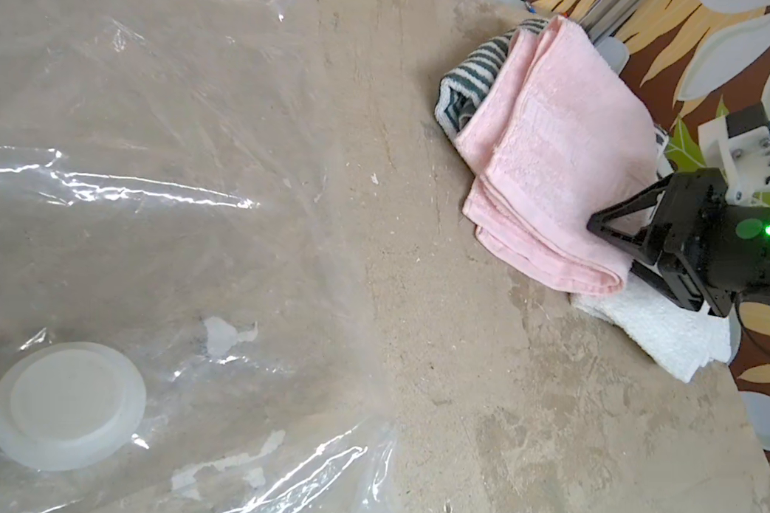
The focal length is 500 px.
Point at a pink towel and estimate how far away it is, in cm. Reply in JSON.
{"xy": [557, 147], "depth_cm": 40.9}
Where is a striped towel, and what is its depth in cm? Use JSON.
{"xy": [473, 74], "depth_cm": 41.0}
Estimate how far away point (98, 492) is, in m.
0.22
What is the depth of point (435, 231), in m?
0.39
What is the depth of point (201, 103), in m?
0.32
